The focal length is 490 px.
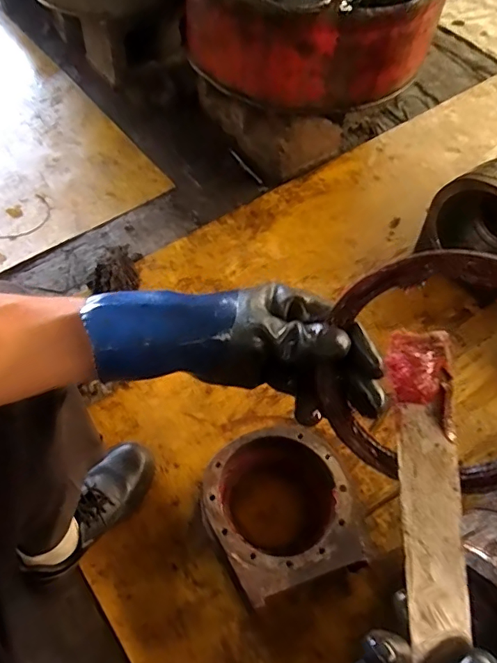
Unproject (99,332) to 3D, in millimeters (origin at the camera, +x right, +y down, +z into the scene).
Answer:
(-107, 1, 336)

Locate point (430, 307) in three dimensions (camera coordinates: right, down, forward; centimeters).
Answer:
(36.2, -4.5, 104.7)

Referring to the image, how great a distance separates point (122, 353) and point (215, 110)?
109.4 centimetres

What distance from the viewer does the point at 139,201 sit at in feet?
3.71

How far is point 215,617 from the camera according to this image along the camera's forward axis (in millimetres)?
703

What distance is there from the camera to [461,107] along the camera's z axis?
4.498 feet

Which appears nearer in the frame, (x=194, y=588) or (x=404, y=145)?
(x=194, y=588)

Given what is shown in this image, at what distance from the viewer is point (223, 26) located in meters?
0.97

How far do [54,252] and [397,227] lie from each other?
76.0cm

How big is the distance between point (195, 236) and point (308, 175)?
34.1 centimetres

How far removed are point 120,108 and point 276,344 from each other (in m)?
1.20

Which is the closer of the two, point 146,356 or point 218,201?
point 146,356

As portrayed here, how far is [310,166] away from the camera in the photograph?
122.3 cm

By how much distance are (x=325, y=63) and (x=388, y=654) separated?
985 mm

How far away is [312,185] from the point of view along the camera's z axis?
1197 mm

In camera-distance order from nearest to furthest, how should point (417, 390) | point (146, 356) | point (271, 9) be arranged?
point (417, 390)
point (146, 356)
point (271, 9)

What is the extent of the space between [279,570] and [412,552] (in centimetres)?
43.0

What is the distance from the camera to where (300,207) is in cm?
115.8

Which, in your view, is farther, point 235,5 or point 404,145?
point 404,145

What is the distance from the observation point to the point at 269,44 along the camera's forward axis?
0.96 meters

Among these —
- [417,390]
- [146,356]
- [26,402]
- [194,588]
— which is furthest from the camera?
[194,588]

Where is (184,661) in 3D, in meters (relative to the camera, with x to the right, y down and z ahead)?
(-0.094, 0.474, 0.665)

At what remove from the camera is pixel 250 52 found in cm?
99.6
